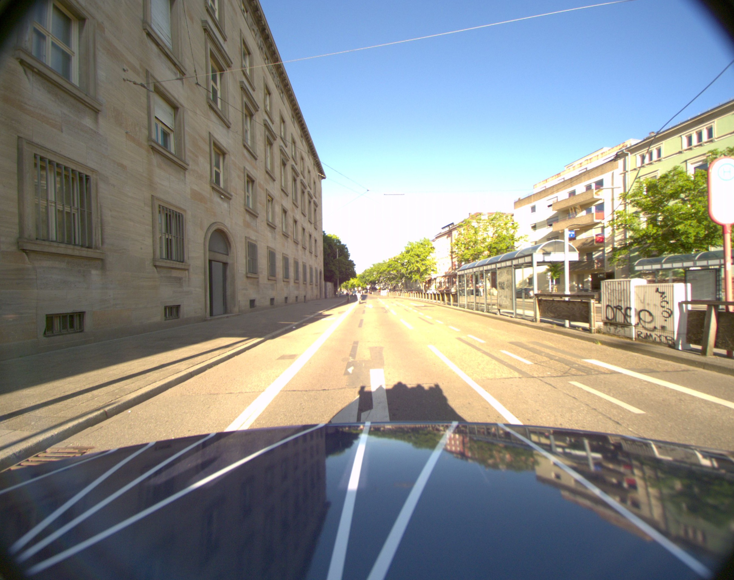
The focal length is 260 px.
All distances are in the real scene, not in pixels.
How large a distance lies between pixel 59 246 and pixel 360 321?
1045 centimetres

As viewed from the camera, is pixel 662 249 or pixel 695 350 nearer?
pixel 695 350

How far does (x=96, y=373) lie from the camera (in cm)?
509

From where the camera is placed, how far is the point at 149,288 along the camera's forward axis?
873 centimetres

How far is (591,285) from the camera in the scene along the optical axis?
31839mm

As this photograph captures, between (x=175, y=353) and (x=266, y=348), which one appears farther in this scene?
(x=266, y=348)

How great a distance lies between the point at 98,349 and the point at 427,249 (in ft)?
205

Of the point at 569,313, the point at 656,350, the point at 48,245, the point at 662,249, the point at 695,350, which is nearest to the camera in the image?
the point at 695,350

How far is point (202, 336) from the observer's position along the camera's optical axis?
889 centimetres

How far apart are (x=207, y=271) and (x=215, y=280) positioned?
1.09 metres

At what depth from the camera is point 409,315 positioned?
1602 centimetres

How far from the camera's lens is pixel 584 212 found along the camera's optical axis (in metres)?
32.3

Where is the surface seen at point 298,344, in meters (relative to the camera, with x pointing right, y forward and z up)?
(-2.23, 8.26, -1.64)

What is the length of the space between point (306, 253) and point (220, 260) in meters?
17.5

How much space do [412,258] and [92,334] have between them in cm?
6016

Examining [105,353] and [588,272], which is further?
[588,272]

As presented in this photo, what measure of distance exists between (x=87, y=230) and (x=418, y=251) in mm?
61481

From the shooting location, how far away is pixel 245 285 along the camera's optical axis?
15.3 meters

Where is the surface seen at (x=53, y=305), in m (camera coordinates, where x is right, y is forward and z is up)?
(-7.42, 6.08, -0.30)

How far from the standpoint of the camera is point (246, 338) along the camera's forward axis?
881 cm

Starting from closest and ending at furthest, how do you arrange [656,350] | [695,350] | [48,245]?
1. [695,350]
2. [656,350]
3. [48,245]

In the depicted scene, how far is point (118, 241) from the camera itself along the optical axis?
25.2 feet

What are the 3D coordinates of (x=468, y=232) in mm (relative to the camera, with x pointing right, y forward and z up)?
(18425, 47444, 11141)
